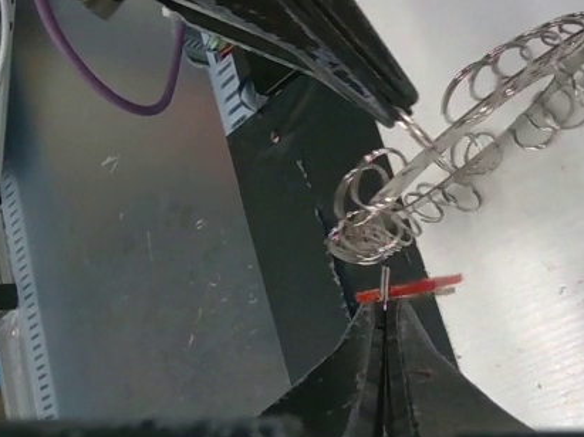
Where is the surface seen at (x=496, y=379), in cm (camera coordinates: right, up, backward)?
(10.7, -8.4, -30.5)

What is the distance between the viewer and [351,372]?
3.77 inches

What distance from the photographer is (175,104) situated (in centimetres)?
51.8

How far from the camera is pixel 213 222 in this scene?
0.48 m

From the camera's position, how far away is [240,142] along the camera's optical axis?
45.8cm

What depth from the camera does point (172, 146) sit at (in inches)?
20.49

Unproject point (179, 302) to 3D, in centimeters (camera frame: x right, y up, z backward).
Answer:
(-8.7, -6.8, -50.6)

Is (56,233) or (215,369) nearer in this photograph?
(215,369)

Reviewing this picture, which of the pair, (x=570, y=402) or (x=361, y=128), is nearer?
(x=570, y=402)

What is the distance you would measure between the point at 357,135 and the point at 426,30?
75 mm

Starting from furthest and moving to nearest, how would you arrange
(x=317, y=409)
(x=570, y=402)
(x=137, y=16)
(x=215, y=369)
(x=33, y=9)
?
(x=33, y=9) > (x=137, y=16) > (x=215, y=369) > (x=570, y=402) > (x=317, y=409)

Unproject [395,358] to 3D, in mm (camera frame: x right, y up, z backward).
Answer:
(18, -24, -103)

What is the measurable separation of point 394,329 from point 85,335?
54.4cm

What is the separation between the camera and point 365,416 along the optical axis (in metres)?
0.08

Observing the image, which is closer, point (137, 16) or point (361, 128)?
point (361, 128)

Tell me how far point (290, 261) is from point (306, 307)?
1.30 inches

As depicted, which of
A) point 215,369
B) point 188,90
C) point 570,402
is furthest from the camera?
point 188,90

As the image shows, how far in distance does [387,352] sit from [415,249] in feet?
0.80

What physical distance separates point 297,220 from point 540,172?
17.2cm

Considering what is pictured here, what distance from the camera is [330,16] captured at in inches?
6.33

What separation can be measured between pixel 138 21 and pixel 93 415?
35.9 cm

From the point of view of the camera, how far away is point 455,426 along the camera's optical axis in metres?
0.07

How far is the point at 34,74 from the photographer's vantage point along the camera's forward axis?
704mm
